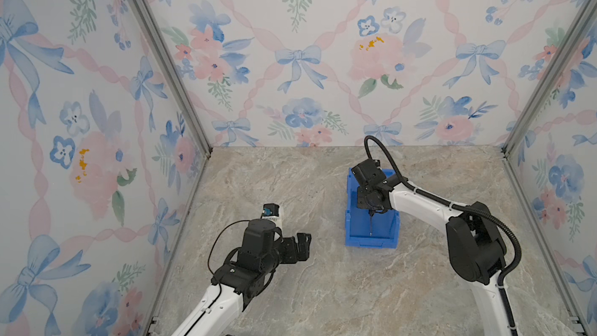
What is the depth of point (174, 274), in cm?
91.6
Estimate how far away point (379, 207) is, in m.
0.92
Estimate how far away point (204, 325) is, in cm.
49.8
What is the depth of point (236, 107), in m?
1.12
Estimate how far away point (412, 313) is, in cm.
84.6
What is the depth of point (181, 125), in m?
1.09
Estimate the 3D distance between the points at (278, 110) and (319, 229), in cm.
45.3
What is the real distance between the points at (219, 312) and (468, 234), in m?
0.45
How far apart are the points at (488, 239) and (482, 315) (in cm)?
16.8
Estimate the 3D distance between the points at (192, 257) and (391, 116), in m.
0.81
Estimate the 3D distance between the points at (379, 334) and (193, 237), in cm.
62.7
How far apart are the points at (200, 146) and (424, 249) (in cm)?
90.0
